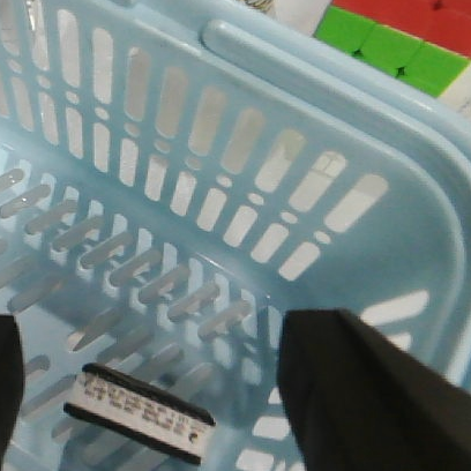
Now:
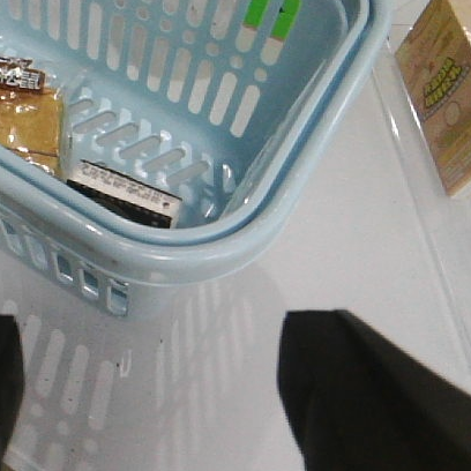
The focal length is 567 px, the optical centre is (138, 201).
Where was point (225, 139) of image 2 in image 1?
[272, 277]
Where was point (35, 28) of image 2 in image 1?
[27, 129]
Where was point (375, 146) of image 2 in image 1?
hidden
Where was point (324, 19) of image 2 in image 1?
[427, 220]
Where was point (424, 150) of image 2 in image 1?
out of view
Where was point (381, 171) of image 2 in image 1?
hidden
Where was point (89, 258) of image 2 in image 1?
out of view
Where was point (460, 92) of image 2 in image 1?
out of view
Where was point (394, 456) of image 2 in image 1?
on the gripper
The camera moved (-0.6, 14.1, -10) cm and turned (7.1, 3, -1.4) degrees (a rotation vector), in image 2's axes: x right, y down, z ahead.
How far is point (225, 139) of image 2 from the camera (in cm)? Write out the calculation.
In image 1: (272, 277)
Lens distortion: small
With the camera's turn undone = (272, 277) rotated by (-7.1, -3, 1.4) degrees = (241, 352)
Disparity in y = 352 - 139 = 213 px
Pixels from centre = 352 - 201 = 151 px
Depth = (focal length · move down - pixels from centre · move ahead) / disparity = (567 · 14.1 - 151 · (-10)) / 213 = (7994.7 - (-1510)) / 213 = 9504.7 / 213 = 44.6 cm
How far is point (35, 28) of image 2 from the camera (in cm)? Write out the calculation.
In image 1: (27, 129)
Lens distortion: small
With the camera's turn undone = (27, 129) rotated by (-7.1, -3, 1.4) degrees = (-2, 196)
Disparity in y = 196 - 28 = 168 px
Pixels from centre = 196 - 201 = -5 px
Depth = (focal length · move down - pixels from centre · move ahead) / disparity = (567 · 14.1 - (-5) · (-10)) / 168 = (7994.7 - 50) / 168 = 7944.7 / 168 = 47.3 cm
